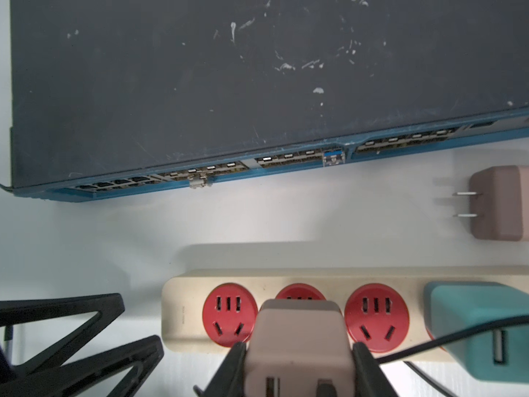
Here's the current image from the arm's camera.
Question: Say the depth of the pinkish-beige plug adapter at pixel 523,199. Round it. Don't use digits.
Answer: fourteen centimetres

Question: How far is the pinkish-beige plug adapter at pixel 523,199 displaced sideways from the gripper fingers? Round it. Don't use digits.
Answer: thirteen centimetres right

Question: Is moving up or moving down in the wrist cam view what aims the gripper at the pinkish-beige plug adapter at pixel 523,199?
Answer: up

